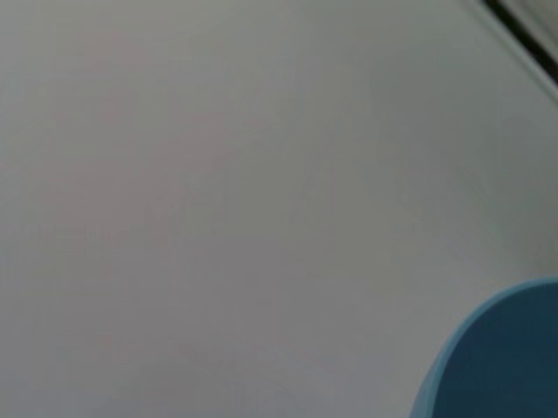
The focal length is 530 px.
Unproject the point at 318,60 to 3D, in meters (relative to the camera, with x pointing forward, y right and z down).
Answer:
(0.692, 0.059, -0.196)

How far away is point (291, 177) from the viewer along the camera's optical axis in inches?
22.47

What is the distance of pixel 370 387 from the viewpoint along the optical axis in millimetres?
491

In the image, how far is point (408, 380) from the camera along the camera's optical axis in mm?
522

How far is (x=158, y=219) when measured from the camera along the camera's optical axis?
462mm

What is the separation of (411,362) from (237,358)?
0.201m

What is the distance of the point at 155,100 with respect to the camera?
0.529m

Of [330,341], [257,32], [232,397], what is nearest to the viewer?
[232,397]

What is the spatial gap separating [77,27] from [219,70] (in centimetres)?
14.9

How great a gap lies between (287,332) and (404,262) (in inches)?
7.74

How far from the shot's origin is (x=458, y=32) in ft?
2.991

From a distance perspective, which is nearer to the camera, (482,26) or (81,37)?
(81,37)

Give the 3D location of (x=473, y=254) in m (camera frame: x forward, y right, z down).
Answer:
(0.681, 0.255, 0.055)

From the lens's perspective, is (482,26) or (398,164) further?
(482,26)

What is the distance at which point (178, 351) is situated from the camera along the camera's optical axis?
413 mm

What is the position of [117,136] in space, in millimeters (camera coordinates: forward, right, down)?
(489, -143, -69)

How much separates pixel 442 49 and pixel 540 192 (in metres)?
0.273

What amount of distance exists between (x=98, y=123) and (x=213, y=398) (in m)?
0.263

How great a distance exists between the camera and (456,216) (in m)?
0.695

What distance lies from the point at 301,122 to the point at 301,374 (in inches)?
11.57

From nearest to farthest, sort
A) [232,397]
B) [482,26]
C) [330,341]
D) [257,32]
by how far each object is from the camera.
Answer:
[232,397] < [330,341] < [257,32] < [482,26]

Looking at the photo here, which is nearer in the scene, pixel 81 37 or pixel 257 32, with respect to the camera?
pixel 81 37

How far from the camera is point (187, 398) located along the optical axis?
396mm
